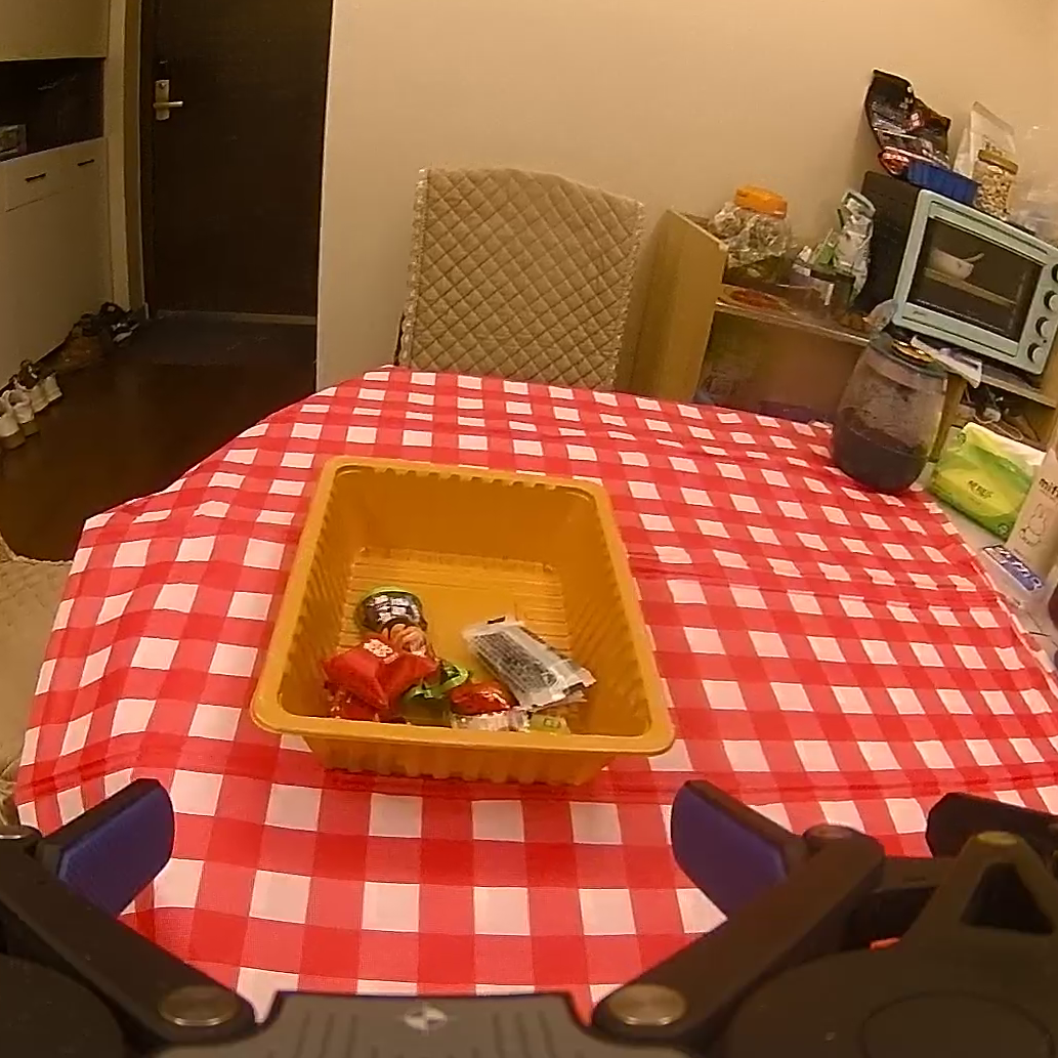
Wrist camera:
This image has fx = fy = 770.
I'd like to know the distance between the red square snack packet at column 372, row 671 and the yellow tray at column 480, row 542.
A) 2.4 cm B) 4.9 cm C) 10.3 cm D) 21.3 cm
D
Not the length, the width: how wide is the yellow tray?
A) 21.4 cm B) 35.8 cm C) 12.9 cm
A
Let me know the depth of the red square snack packet at column 372, row 671.
A) 180.8 cm B) 110.1 cm C) 40.9 cm D) 67.1 cm
C
Estimate depth: the yellow tray.
A) 123.6 cm B) 59.0 cm
B
